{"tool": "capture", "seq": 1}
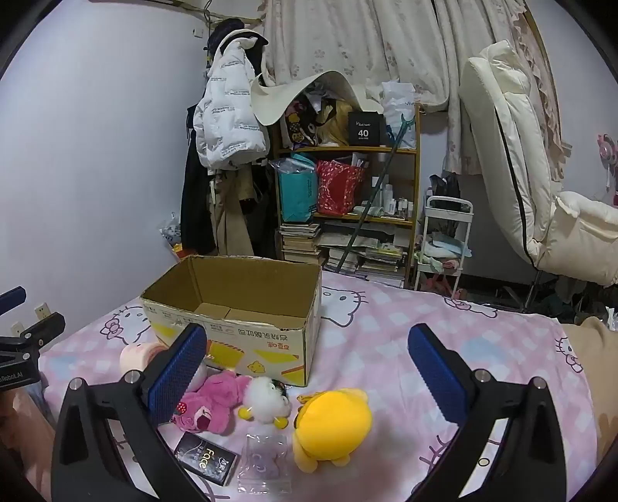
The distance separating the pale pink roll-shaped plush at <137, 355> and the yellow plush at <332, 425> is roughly 25 centimeters.
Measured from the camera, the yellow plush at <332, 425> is 20 centimeters away.
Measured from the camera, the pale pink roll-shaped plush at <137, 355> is 23 centimeters away.
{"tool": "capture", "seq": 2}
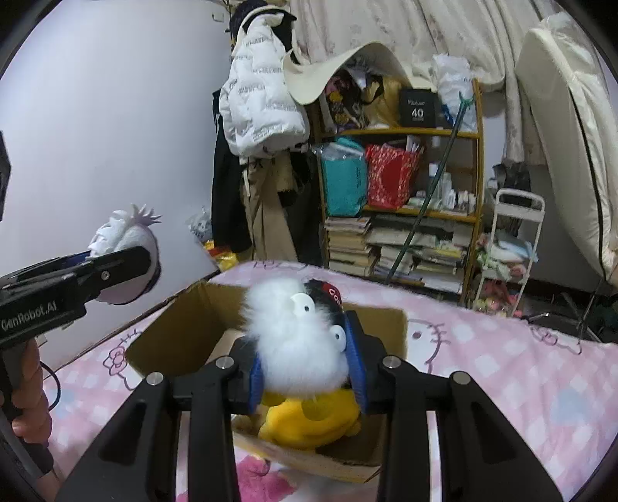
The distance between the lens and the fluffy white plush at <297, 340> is 9 centimeters.
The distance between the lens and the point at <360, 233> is 102 centimeters.
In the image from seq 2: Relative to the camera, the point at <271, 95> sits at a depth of 68 centimeters.
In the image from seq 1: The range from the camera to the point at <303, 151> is 107 centimeters.
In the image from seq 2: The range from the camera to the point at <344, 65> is 71 centimeters.
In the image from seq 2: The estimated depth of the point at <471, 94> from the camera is 55 centimeters.
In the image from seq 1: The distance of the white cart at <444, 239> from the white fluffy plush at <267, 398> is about 98 centimeters.
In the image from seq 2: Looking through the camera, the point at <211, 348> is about 30 centimeters away.
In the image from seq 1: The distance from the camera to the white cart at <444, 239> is 93 centimeters.
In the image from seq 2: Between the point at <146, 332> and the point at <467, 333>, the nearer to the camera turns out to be the point at <146, 332>.
